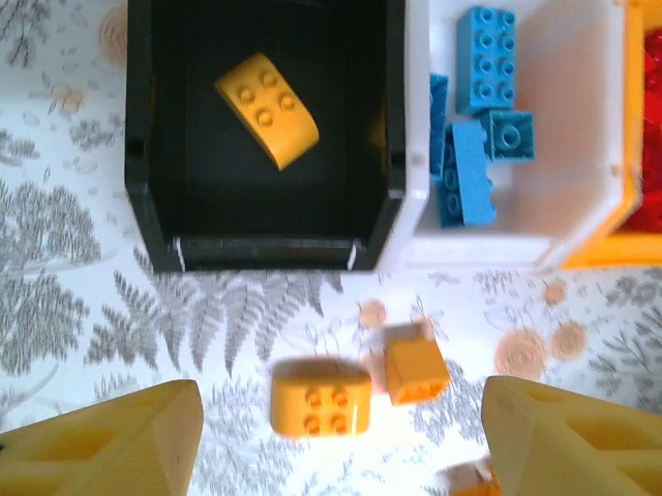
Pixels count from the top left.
(1) remaining TCP advance to the black bin seen at (145,134)? Roughly is fine.
Solution: Measured along the approach axis, the fingertips are short of the black bin seen at (145,134) by 10 centimetres.
(2) Please state the horizontal and vertical adjustment that aligns the gripper's axis with the white bin seen at (579,155). Roughly is fine.
Solution: Lining the jaws up with the white bin seen at (579,155) requires a translation of 14 centimetres to the right and 2 centimetres up.
(3) Advance the TCP 8.4 centimetres along its approach direction: would it remain short of the white bin seen at (579,155)? Yes or no?
Solution: yes
